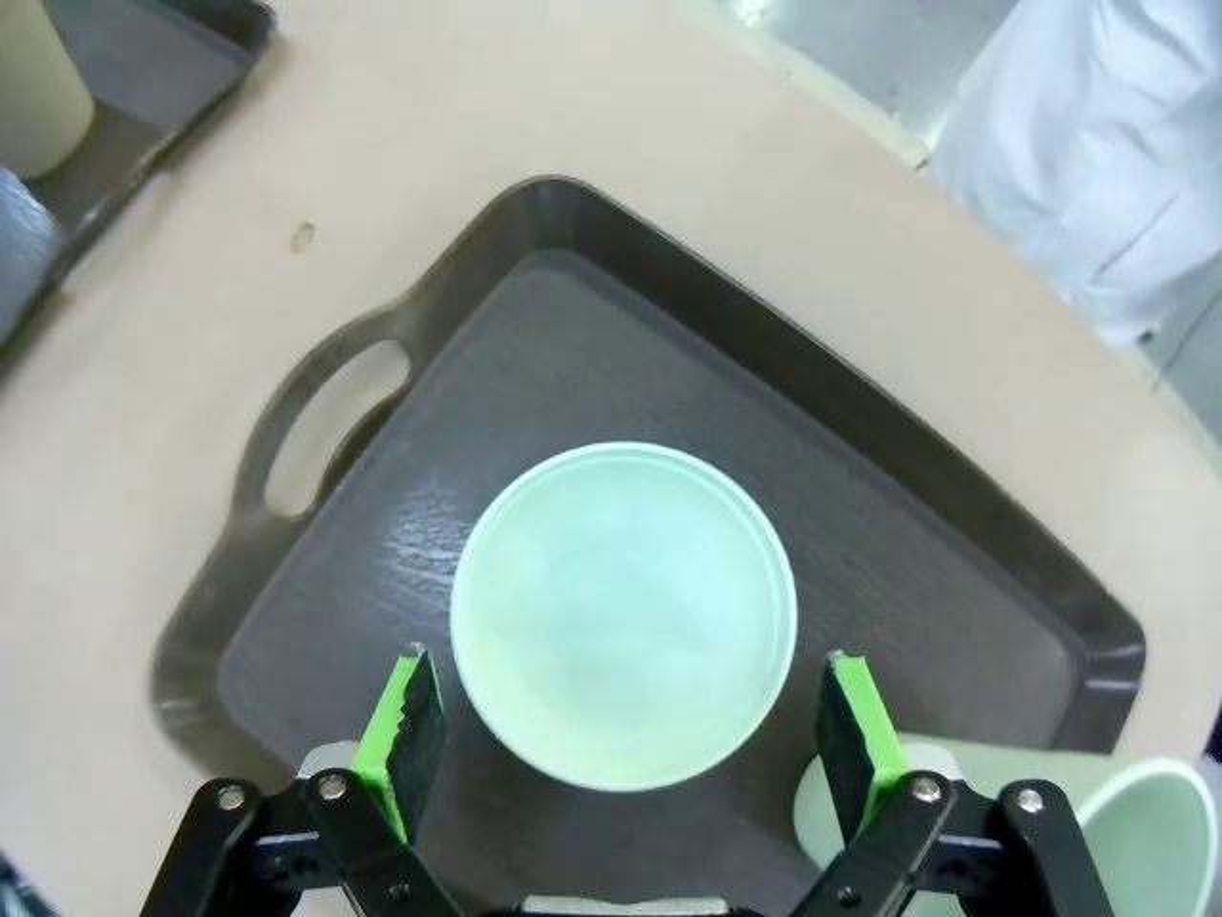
> I'm curious how wide the mint green bowl at column 625, row 612 is. (in cm)
12 cm
> Find the depth of the pale green cup at column 1127, row 841. (in cm)
15 cm
